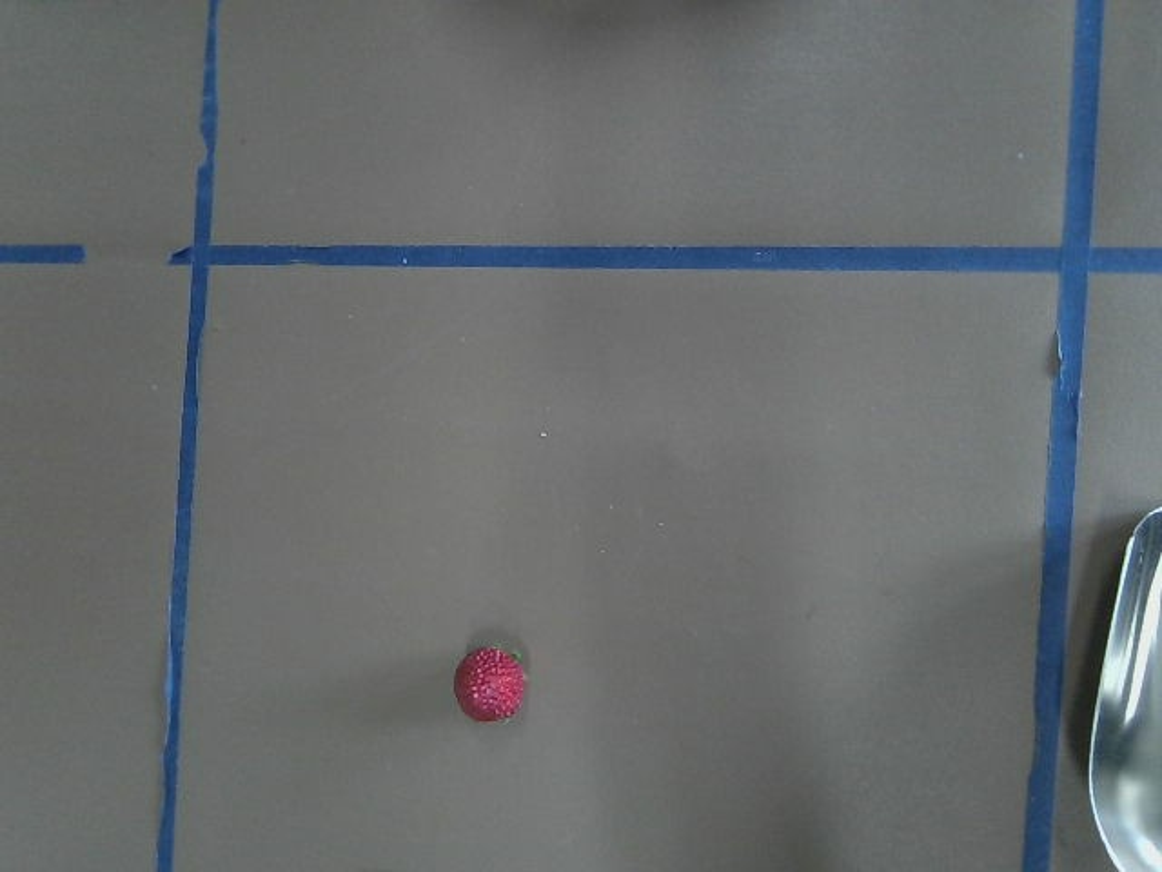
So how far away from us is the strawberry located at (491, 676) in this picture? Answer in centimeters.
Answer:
Roughly 36.6cm
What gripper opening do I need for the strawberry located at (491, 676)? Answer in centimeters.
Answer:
Roughly 3.0cm
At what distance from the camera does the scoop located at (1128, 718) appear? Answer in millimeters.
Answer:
Roughly 307mm
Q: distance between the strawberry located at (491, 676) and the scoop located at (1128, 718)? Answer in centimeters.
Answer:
Roughly 24.8cm
